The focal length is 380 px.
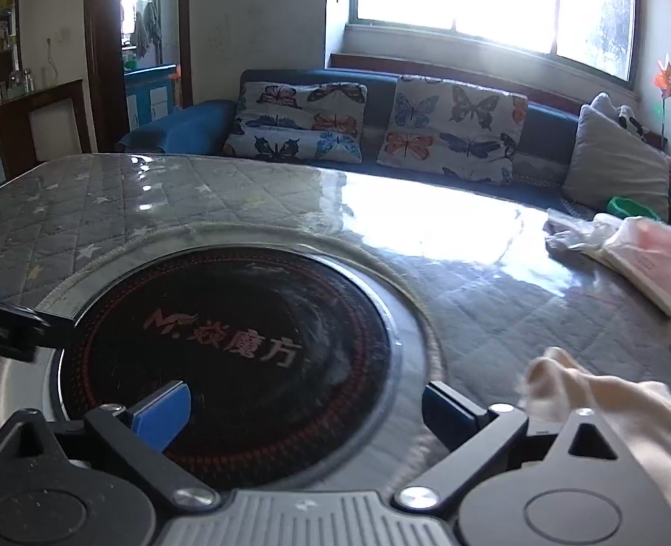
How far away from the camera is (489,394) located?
0.210 meters

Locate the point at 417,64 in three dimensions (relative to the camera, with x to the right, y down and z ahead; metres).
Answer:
(0.455, -1.113, 1.801)

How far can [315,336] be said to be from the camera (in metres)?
0.249

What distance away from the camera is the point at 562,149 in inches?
59.41

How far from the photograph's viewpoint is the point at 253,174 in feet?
1.600

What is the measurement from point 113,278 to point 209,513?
0.293 meters

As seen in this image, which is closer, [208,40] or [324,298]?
[324,298]

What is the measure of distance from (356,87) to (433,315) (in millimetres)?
1576

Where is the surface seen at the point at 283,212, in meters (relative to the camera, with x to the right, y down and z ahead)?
(-0.054, -0.063, 0.396)

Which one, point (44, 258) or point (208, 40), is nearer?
point (44, 258)

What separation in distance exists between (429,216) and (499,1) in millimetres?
2462

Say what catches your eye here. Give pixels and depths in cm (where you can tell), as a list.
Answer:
- dark round cooktop (229,343): 23.7 cm
- folded cream garment (625,431)

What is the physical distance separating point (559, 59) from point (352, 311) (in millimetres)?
2626

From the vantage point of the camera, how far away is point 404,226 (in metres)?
0.385

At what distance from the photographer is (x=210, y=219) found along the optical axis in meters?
0.377

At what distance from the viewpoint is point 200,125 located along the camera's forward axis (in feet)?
4.759

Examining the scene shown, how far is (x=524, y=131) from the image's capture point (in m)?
1.522

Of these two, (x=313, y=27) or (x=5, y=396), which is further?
(x=313, y=27)
